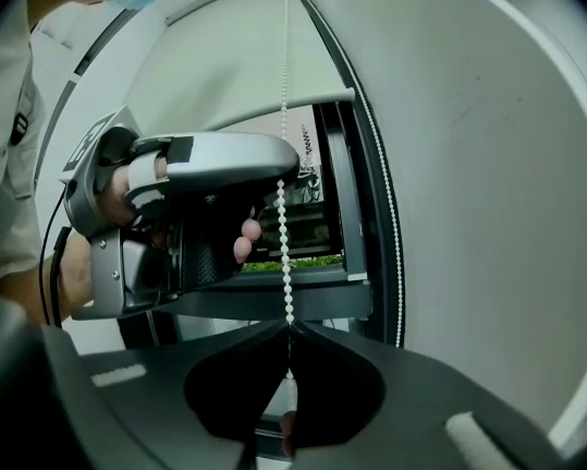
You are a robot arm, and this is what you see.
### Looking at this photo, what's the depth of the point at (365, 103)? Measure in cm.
23.3 centimetres

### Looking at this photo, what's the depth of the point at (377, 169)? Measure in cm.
22.7 centimetres

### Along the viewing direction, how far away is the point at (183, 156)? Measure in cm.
7.1 centimetres

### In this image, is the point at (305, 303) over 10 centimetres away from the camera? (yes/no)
yes

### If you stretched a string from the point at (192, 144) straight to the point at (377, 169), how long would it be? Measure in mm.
242 millimetres

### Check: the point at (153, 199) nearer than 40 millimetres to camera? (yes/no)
no

